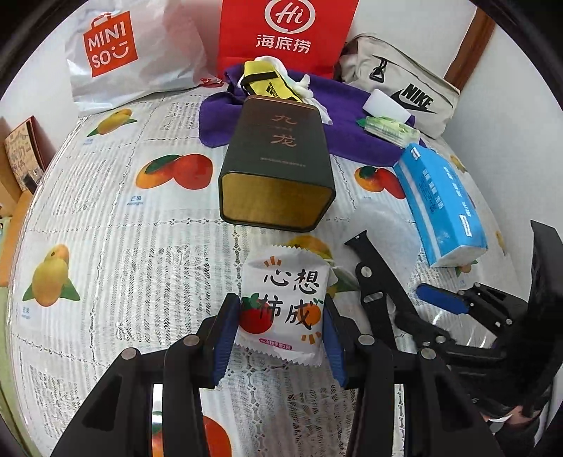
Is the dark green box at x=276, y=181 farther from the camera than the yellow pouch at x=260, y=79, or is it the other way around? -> The yellow pouch
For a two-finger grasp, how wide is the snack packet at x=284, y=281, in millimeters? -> 44mm
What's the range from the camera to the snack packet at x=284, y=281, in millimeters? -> 115mm
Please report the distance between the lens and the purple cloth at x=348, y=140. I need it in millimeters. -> 231mm
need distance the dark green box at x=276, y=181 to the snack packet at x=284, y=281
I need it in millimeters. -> 62mm
